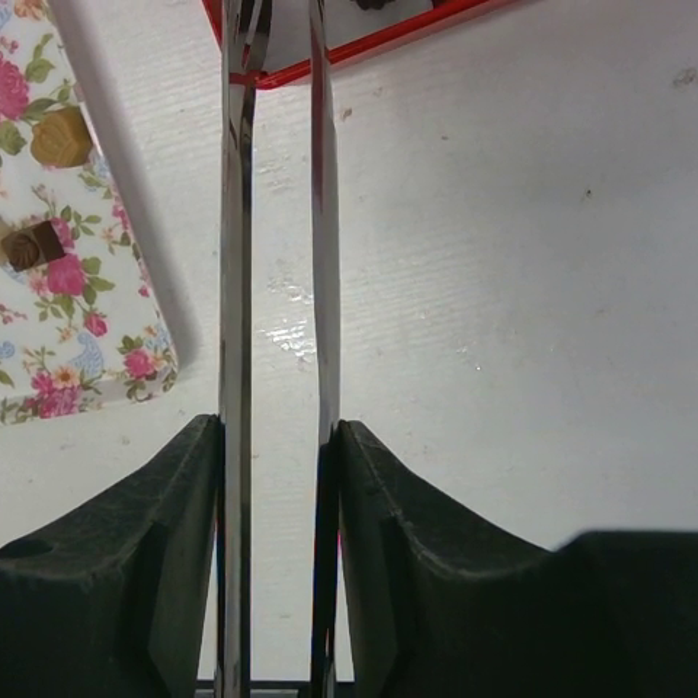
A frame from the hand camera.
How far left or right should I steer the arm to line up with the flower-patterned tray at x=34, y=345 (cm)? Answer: Left: 14.0 centimetres.
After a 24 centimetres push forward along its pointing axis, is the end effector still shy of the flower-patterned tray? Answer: No.
